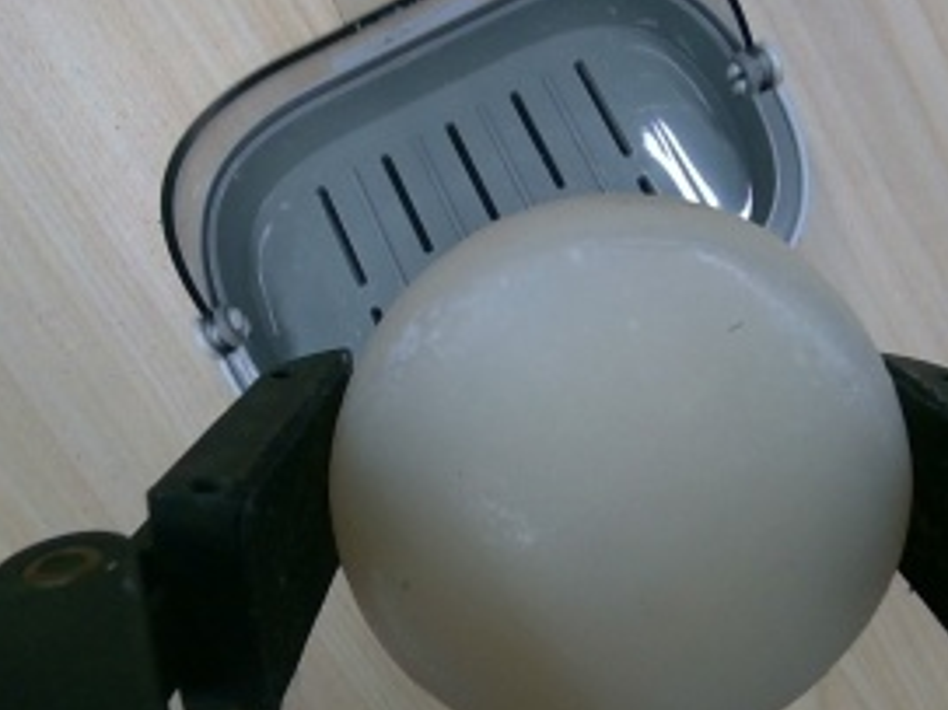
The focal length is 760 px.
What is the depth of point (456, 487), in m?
0.078
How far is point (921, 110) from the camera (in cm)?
20.8
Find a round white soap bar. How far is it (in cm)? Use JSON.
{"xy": [620, 477], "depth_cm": 7.6}
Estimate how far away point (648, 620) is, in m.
0.079
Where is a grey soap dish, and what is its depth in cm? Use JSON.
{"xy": [554, 78], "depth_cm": 17.2}
